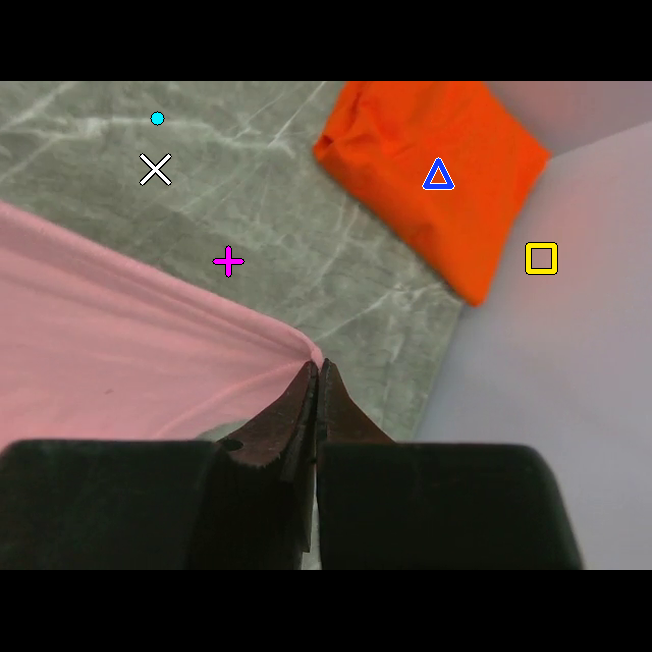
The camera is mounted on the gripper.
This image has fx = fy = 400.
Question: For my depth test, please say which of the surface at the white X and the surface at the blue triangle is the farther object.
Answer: The surface at the blue triangle is deeper.

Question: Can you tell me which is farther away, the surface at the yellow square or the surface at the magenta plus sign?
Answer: The surface at the yellow square is deeper.

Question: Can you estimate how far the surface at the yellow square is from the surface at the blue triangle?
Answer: approx 143 millimetres

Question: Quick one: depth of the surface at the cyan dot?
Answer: Its depth is about 294 millimetres.

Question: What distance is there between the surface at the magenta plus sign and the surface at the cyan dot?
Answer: Somewhere around 116 millimetres.

